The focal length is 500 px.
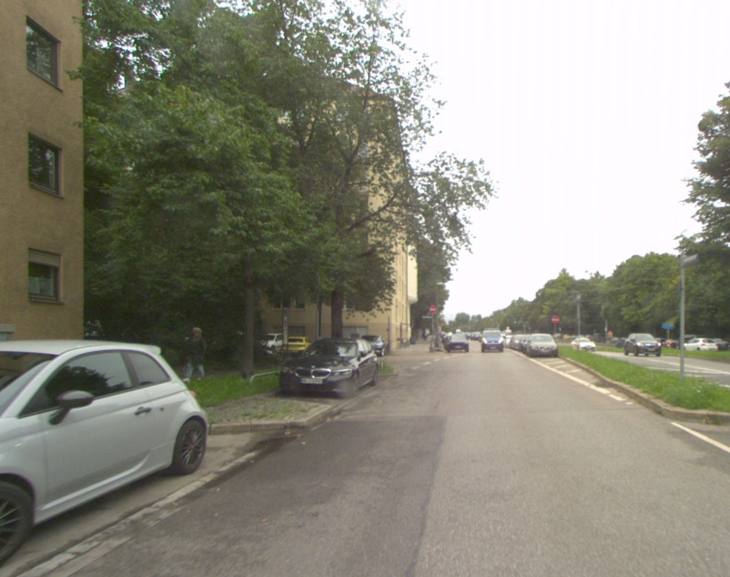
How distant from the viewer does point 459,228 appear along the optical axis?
22635 millimetres

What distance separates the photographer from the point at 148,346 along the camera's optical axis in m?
26.6

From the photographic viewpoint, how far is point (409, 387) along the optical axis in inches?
597

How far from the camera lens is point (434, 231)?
20273 millimetres

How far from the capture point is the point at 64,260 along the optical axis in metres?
15.2

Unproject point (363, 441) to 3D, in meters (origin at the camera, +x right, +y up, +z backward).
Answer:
(0.07, -2.42, -7.85)

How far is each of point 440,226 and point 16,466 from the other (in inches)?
700

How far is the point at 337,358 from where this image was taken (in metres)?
15.5

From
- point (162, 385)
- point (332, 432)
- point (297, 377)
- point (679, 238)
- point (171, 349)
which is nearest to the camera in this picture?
point (162, 385)

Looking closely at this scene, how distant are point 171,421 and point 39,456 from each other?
1.56 metres

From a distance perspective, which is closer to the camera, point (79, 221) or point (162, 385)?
point (162, 385)

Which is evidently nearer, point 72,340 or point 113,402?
point 113,402

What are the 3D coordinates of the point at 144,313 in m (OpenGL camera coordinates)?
(-8.37, -1.12, -22.37)

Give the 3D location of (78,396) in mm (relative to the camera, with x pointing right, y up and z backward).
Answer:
(-2540, -1034, -5223)

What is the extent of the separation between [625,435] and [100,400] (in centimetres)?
675

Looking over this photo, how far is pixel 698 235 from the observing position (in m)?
27.1

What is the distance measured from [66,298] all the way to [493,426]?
40.0 ft

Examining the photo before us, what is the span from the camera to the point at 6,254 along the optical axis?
13.5 m

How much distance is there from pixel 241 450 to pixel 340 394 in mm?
4615

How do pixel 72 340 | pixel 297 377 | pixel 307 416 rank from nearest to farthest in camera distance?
pixel 307 416, pixel 297 377, pixel 72 340

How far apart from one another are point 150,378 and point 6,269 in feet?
31.8

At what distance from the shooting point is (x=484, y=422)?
8725 millimetres
